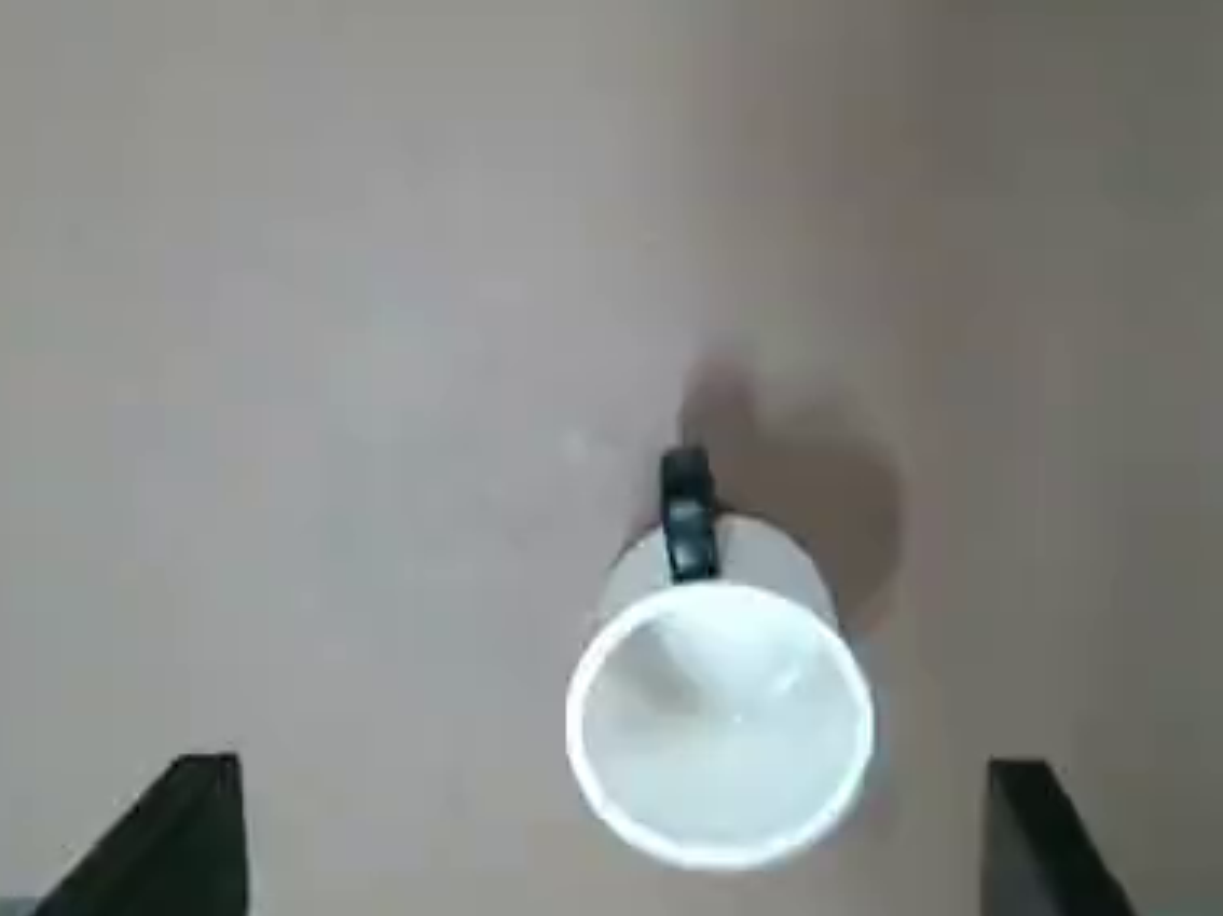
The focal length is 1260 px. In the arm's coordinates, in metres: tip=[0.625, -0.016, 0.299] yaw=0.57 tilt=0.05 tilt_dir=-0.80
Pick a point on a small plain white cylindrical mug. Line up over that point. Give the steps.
Small plain white cylindrical mug: pixel (723, 710)
Going straight down, the gripper lands at: (670, 363)
Error right in the image ≈ 0.018 m
Error up in the image ≈ -0.133 m
Image right, in the arm's axes = (cos(yaw), sin(yaw)) = (cos(0.57), sin(0.57)) = (0.842, 0.540)
Image up, in the arm's axes = (-sin(yaw), cos(yaw)) = (-0.540, 0.842)
Move = error right × image right + error up × image up = 0.018 × (0.842, 0.540) + (-0.133) × (-0.540, 0.842) = (0.087, -0.102) m
Target = tip + move = (0.625, -0.016) + (0.087, -0.102) = (0.712, -0.118) m
Distance to move = √(0.087² + (-0.102)²) = 0.134 m
Lined up before moving (within 0.02 m)? 0.134 ≥ 0.02, so no
